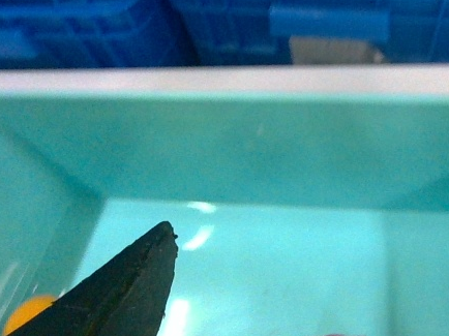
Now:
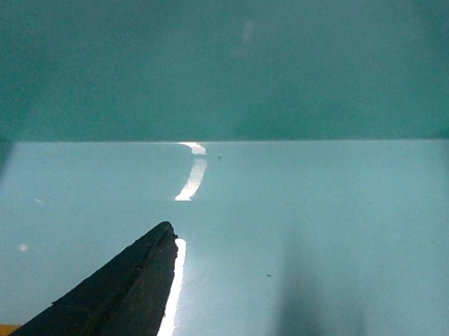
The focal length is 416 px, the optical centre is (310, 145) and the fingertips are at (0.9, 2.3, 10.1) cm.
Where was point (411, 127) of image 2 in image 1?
[362, 203]
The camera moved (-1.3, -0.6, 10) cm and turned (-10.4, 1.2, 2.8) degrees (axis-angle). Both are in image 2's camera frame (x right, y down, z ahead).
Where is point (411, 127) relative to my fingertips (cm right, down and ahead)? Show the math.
In image 1: (362, 203)
Lens distortion: small
Corrected for the turn = (362, 203) rotated by (10.4, -1.2, -2.8) degrees = (354, 125)
Disparity in x = 354 - 411 = -57 px
Pixels from centre = 354 - 310 = 44 px
Depth = (focal length * move right - pixels from centre * move ahead) / disparity = (416 * (-1.3) - 44 * 10) / (-57) = (-540.8 - 440) / (-57) = -980.8 / (-57) = 17.2 cm
Right of the camera = (x - centre x) * depth / focal length = (411 - 310) * 17.2 / 416 = 4.2 cm
Down from the camera = (y - centre y) * depth / focal length = (127 - 145) * 17.2 / 416 = -0.7 cm
Offset = (right, down, depth) - fingertips = (4.2, -0.7, 17.2) - (0.9, 2.3, 10.1) = (3.3, -3.0, 7.1) cm
Would closing now pinch that exact spot? no
